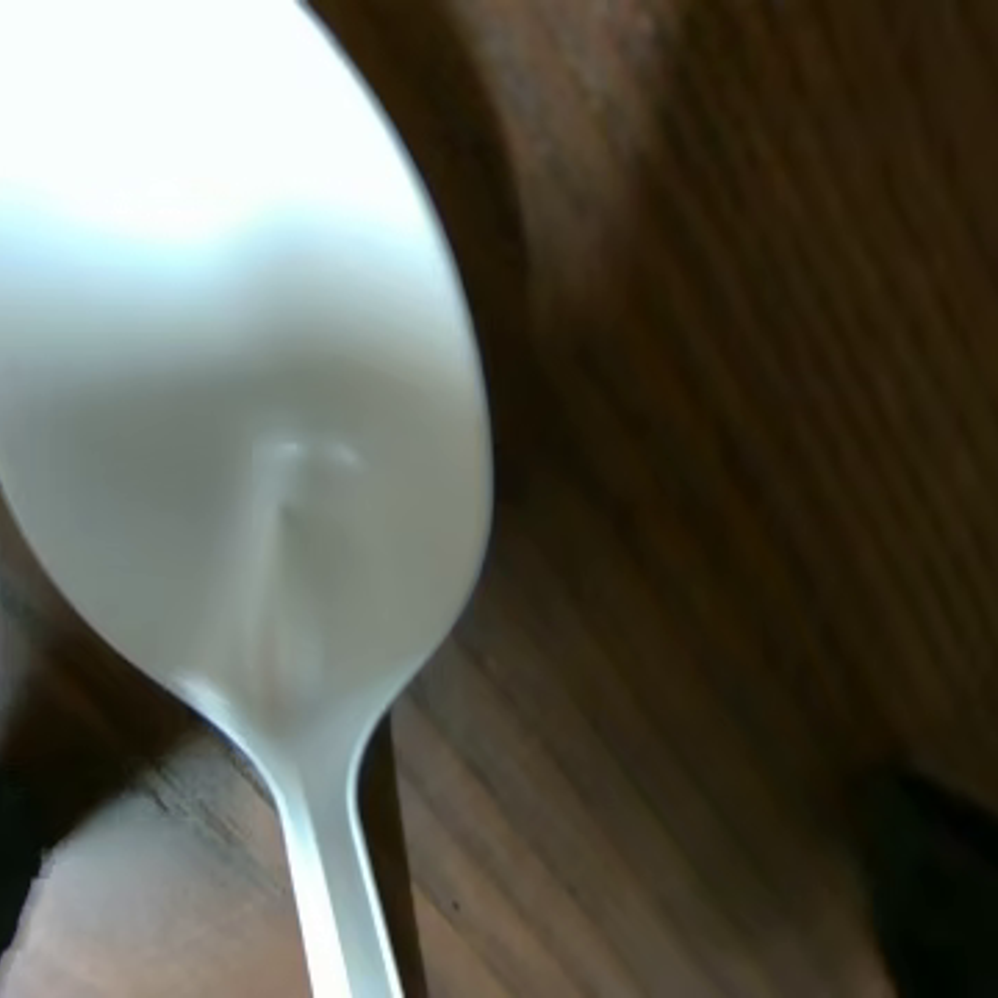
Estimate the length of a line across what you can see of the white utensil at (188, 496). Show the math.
Real span: about 3.9 cm
Edge pixels: (28, 537), (485, 423)
Span in pixels = sqrt((485 - 28)^2 + (537 - 423)^2) = 471 px
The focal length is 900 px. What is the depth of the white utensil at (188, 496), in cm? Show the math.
Depth = focal length * real span / span in pixels = 900 * 3.9 / 471 = 7.5 cm
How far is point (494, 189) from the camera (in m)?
0.069
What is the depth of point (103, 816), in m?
0.096
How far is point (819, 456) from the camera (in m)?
0.078
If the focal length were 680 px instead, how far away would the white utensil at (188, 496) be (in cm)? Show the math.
Depth = focal length * real span / span in pixels = 680 * 3.9 / 471 = 5.6 cm
